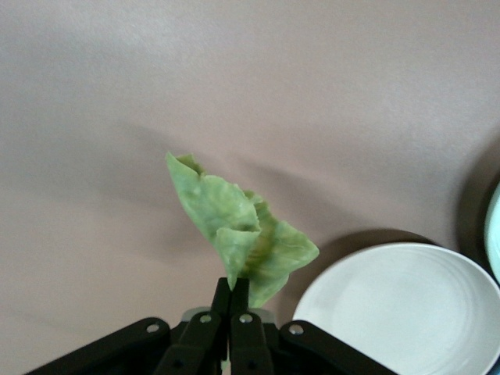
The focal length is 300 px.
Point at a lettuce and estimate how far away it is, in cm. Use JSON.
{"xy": [239, 226], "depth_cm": 15.2}
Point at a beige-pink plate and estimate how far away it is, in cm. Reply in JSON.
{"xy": [399, 313], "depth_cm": 29.6}
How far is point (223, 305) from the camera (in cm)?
13.1
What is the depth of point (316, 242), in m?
0.287
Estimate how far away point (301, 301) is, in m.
0.279
